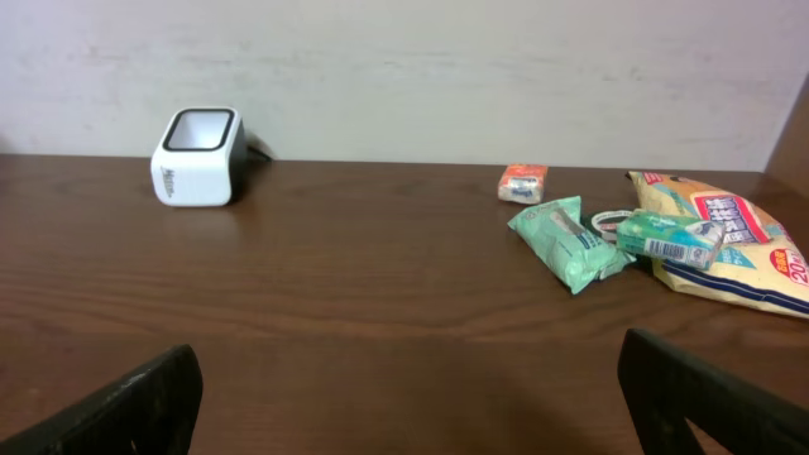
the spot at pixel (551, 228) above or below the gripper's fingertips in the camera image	Above.
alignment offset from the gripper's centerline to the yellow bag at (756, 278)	Right 30.1 centimetres, down 11.3 centimetres.
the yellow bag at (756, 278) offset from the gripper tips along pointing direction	22.6 centimetres.
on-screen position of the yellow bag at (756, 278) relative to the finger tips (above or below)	Above.
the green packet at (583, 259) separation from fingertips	31.4 centimetres.
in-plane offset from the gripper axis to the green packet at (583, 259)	Right 16.1 centimetres, down 10.8 centimetres.
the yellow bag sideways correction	Right 30.1 centimetres.
